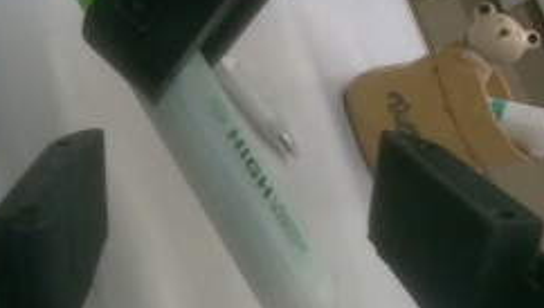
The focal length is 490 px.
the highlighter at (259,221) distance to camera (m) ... 0.12
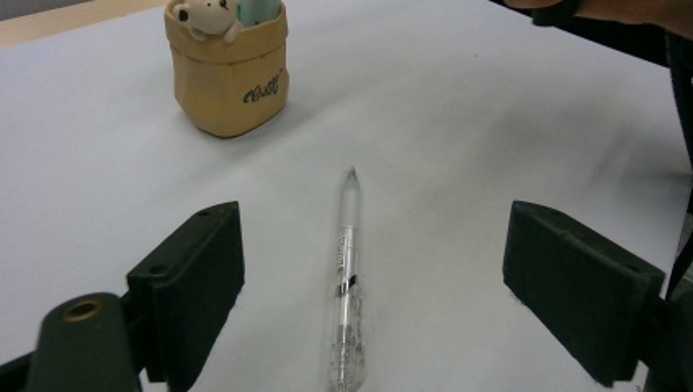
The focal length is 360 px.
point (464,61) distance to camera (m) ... 0.38
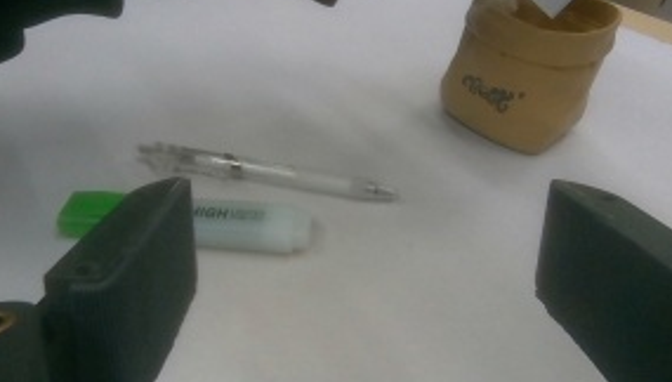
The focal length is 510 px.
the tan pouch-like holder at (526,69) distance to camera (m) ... 0.27
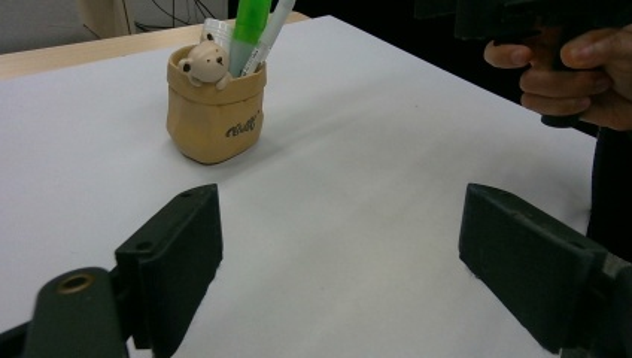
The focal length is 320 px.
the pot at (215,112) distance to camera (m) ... 0.25
